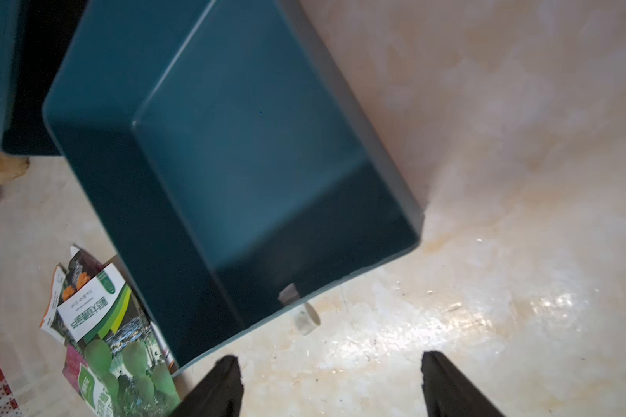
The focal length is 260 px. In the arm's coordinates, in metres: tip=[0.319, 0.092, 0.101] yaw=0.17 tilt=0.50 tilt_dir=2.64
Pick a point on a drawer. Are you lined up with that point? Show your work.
Drawer: at (244, 151)
Where the gripper would land: (382, 285)
Error right in the image ≈ -0.104 m
Error up in the image ≈ 0.087 m
Image right, in the arm's axes = (cos(yaw), sin(yaw)) = (cos(0.17), sin(0.17)) = (0.986, 0.169)
Image up, in the arm's axes = (-sin(yaw), cos(yaw)) = (-0.169, 0.986)
Move = error right × image right + error up × image up = -0.104 × (0.986, 0.169) + 0.087 × (-0.169, 0.986) = (-0.117, 0.068) m
Goal = tip + move = (0.319, 0.092) + (-0.117, 0.068) = (0.202, 0.160) m
Distance to move = √((-0.117)² + 0.068²) = 0.135 m
Lined up (within 0.02 m)? 0.135 ≥ 0.02, so no
